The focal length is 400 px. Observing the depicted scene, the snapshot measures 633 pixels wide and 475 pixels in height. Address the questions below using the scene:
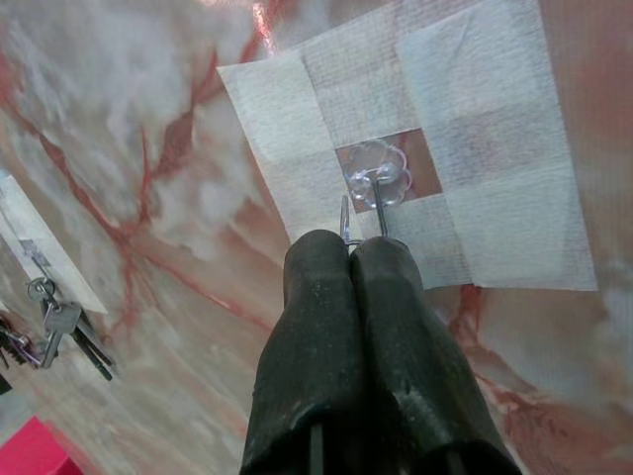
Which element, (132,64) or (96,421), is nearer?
(132,64)

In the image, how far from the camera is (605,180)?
97 mm

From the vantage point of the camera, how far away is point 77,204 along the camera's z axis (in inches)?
9.22

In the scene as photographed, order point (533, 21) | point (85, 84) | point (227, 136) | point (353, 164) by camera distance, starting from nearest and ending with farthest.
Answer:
point (533, 21) < point (353, 164) < point (227, 136) < point (85, 84)

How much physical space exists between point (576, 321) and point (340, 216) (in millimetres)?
81

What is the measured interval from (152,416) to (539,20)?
395mm

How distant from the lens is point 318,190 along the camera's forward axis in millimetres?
141

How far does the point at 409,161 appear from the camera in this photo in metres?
0.12

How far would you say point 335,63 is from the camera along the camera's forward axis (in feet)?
0.38

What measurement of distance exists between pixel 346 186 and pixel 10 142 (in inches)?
8.86

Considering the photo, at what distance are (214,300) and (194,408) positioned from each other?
0.14 m

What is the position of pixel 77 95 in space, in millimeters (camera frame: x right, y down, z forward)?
(-112, -66, 184)

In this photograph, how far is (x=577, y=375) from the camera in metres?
0.13

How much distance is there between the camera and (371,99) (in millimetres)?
116

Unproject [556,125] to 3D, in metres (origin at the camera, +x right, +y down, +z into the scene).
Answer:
(0.059, -0.028, 0.096)

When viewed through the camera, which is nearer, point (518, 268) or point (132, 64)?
point (518, 268)

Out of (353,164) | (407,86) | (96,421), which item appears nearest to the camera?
(407,86)

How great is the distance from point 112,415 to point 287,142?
0.42 metres

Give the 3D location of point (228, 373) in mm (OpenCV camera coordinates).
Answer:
(-55, 84, 243)

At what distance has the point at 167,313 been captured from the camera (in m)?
0.24

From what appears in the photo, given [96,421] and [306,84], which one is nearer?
[306,84]

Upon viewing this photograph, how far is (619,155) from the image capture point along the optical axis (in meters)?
0.09
